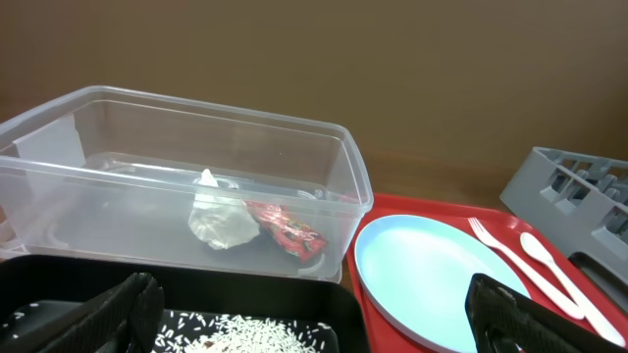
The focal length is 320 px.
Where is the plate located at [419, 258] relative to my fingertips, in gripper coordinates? right: 12.3cm, down: 17.7cm, forward: 22.3cm
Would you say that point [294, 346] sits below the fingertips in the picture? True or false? true
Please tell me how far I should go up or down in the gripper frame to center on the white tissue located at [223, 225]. down: 8.1cm
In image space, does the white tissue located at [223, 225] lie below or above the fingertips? above
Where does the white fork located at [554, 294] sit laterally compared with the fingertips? right: 26.7cm
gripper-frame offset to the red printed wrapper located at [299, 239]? left: 1.3cm, down: 10.0cm, forward: 15.6cm
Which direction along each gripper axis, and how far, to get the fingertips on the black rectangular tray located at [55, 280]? left: 19.9cm, down: 10.5cm, forward: 11.1cm
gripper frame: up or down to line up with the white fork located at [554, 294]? down
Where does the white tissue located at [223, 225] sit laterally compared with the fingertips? left: 7.7cm
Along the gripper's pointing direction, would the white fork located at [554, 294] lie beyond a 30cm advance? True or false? false
